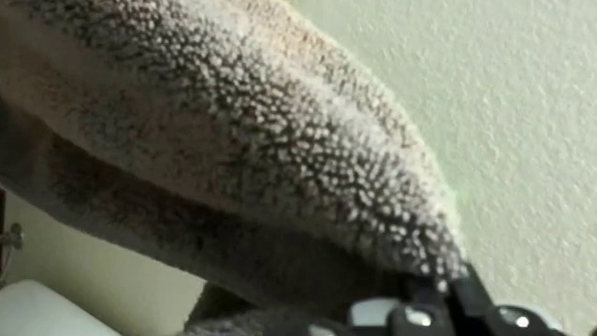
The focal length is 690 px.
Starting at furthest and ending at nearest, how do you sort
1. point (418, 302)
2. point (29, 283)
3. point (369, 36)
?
point (29, 283)
point (369, 36)
point (418, 302)

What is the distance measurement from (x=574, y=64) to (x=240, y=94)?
1.821 feet

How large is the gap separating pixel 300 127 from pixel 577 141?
0.549 m

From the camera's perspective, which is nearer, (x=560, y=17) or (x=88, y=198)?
(x=88, y=198)

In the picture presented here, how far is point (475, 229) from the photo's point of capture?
71.6cm

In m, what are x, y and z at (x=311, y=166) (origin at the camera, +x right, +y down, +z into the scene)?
(0.003, 0.000, 0.147)

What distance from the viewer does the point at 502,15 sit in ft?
2.222

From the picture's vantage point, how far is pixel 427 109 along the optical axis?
0.748 metres

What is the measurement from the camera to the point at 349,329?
12.2 cm

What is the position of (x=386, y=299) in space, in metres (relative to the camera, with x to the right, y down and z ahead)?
(0.019, 0.029, 0.147)

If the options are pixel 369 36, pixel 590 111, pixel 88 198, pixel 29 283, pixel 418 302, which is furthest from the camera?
pixel 29 283

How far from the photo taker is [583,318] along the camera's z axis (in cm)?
63.8

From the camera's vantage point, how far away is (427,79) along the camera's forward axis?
0.745m

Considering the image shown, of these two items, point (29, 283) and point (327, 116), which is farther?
point (29, 283)

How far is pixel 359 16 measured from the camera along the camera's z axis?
80.7 cm

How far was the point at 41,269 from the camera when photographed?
4.830 feet

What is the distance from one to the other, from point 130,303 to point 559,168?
2.683 ft

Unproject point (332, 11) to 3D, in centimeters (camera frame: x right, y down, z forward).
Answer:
(4.1, -18.7, 83.5)

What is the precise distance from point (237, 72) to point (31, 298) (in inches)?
48.96

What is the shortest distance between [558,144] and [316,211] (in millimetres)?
553

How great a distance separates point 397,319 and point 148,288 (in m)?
1.087

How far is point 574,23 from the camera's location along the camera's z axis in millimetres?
628
